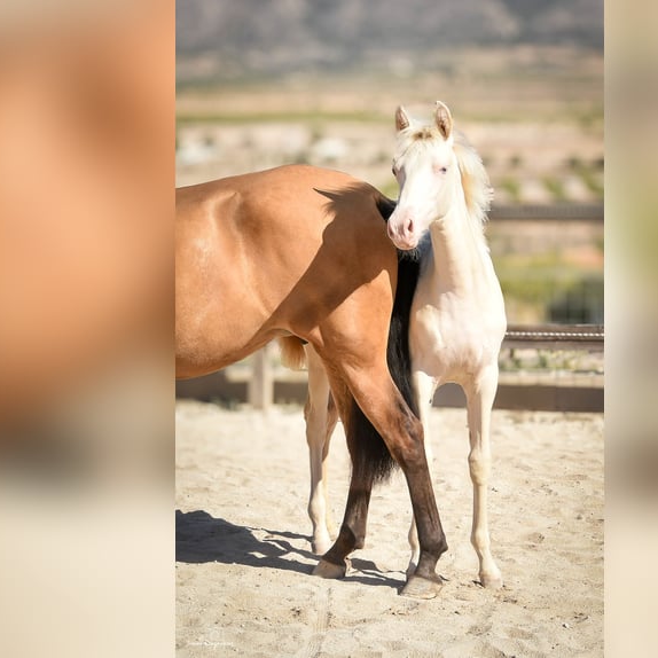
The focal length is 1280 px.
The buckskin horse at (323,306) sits 174.0 in from the camera.
